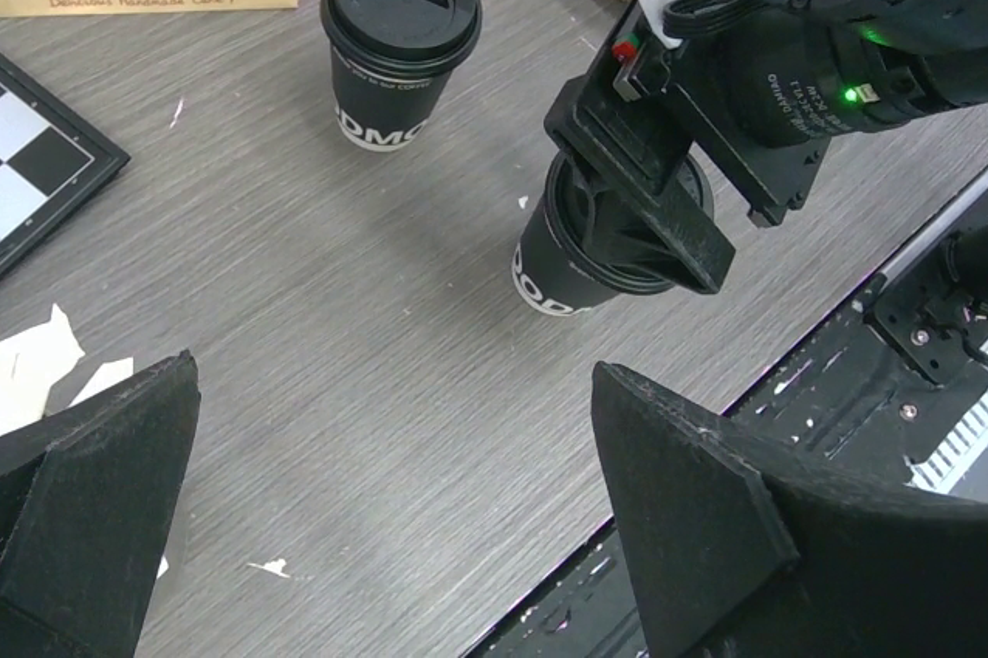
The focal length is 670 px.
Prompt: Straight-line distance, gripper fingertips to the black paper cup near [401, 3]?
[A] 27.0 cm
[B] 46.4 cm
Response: A

